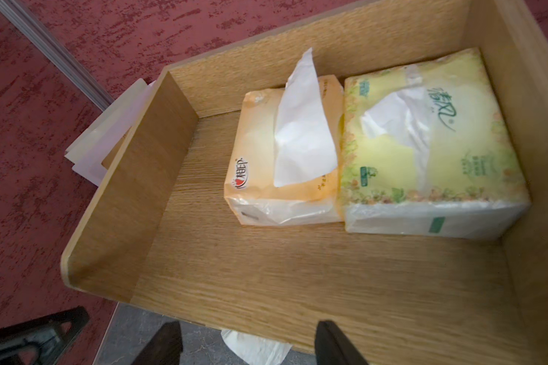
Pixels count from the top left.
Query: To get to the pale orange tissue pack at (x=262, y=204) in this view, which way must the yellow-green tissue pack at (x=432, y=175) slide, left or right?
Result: Left
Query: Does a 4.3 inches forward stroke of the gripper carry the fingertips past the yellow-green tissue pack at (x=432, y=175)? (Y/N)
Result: Y
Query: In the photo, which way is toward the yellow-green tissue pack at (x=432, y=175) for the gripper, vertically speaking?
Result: Up
